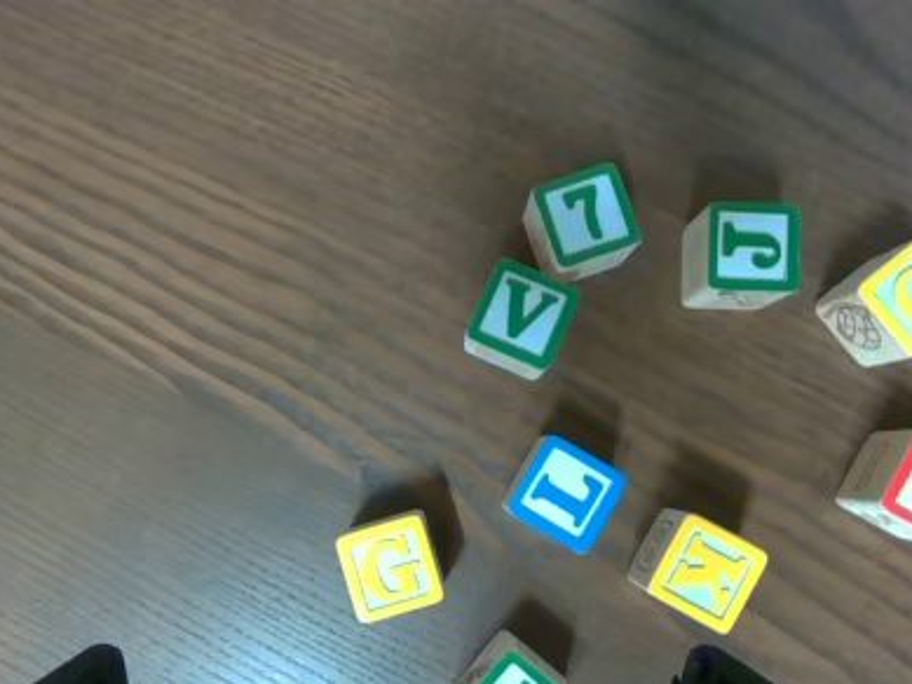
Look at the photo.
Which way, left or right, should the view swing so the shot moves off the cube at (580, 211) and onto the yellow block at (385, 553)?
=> Left.
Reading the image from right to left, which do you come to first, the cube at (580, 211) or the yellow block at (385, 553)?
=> The cube.
